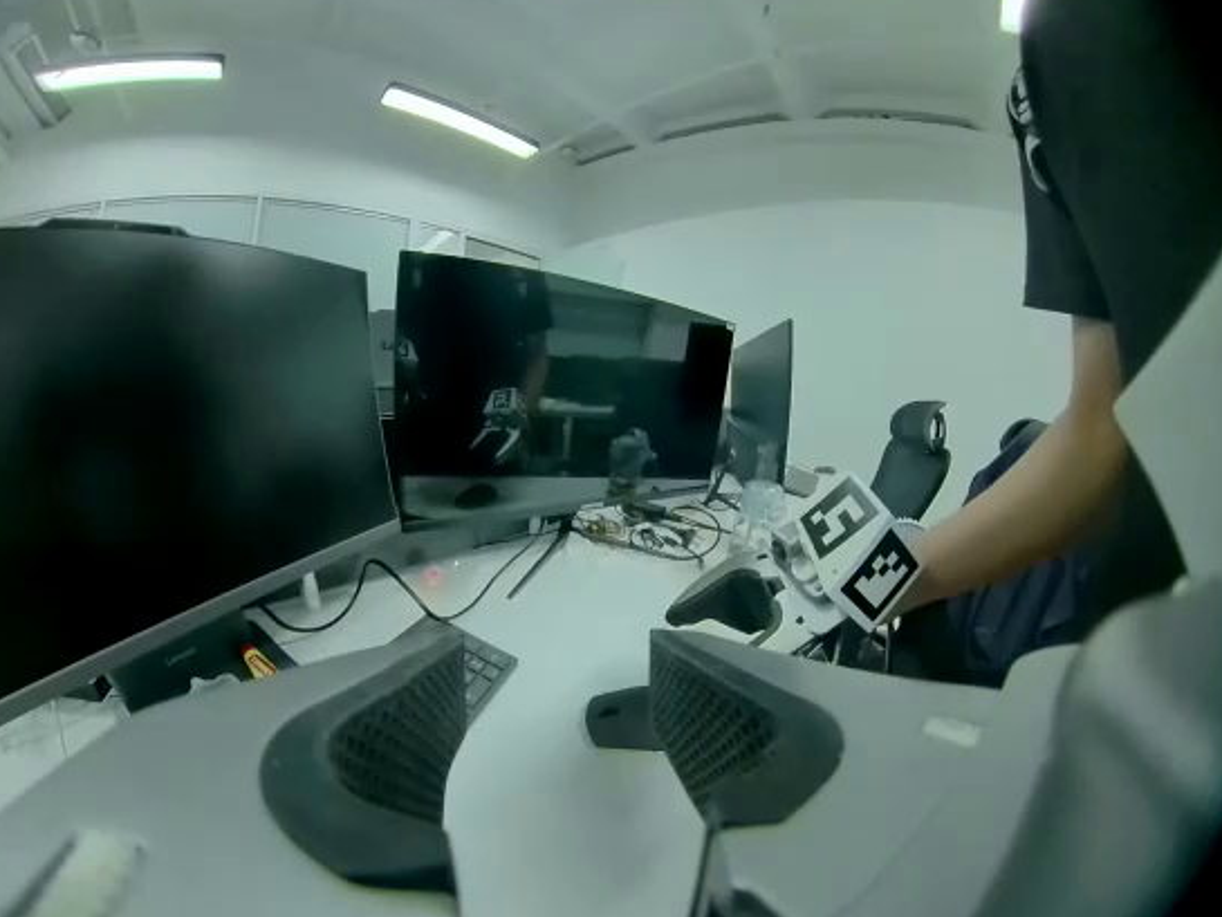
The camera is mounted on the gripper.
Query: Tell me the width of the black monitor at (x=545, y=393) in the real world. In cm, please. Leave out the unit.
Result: 36.3
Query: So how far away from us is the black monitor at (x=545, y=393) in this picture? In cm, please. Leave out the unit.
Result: 48.2
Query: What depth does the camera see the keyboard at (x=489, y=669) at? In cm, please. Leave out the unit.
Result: 33.1
